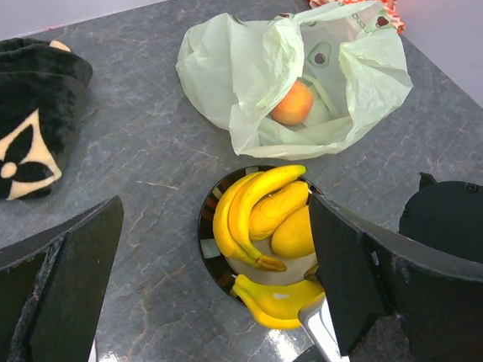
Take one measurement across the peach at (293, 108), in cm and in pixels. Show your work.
Real size ≈ 7.5 cm
Edge pixels: (281, 123), (309, 89)
Apparent size = √((309 - 281)² + (123 - 89)²) = 44 px
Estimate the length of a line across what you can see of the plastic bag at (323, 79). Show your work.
Real size ≈ 35.7 cm
Edge pixels: (186, 94), (406, 71)
Apparent size = √((406 - 186)² + (94 - 71)²) = 221 px
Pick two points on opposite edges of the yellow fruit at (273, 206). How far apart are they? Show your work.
Real size ≈ 4.1 cm
Edge pixels: (266, 198), (285, 219)
Apparent size = √((285 - 266)² + (219 - 198)²) = 28 px
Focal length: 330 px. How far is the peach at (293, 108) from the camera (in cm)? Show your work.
Depth = focal length · real size / apparent size = 330 · 7.5 / 44 = 56.2 cm
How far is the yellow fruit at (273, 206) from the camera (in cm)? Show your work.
Depth = focal length · real size / apparent size = 330 · 4.1 / 28 = 48.3 cm
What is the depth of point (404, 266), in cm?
7.4
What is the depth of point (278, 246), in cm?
45.3
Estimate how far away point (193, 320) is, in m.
0.438
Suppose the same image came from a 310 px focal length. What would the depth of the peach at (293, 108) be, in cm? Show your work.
Depth = focal length · real size / apparent size = 310 · 7.5 / 44 = 52.8 cm
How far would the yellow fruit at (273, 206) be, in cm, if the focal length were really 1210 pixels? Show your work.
Depth = focal length · real size / apparent size = 1210 · 4.1 / 28 = 177.2 cm
